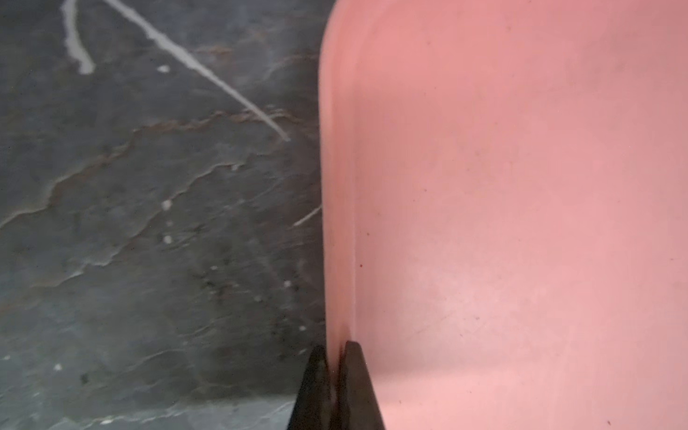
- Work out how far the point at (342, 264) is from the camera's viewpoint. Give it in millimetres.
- It's about 96 millimeters away.
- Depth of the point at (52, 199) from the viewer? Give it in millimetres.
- Looks like 86 millimeters.
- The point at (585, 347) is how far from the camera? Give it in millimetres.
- The depth is 103 millimeters.
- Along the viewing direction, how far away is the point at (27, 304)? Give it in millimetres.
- Depth: 93 millimeters.
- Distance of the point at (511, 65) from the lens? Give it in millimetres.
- Roughly 82 millimeters.
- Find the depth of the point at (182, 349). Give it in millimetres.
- I'd estimate 98 millimeters.
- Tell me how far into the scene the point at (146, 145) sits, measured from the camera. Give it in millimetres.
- About 84 millimeters from the camera.
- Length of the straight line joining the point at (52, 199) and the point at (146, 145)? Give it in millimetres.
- About 31 millimeters apart.
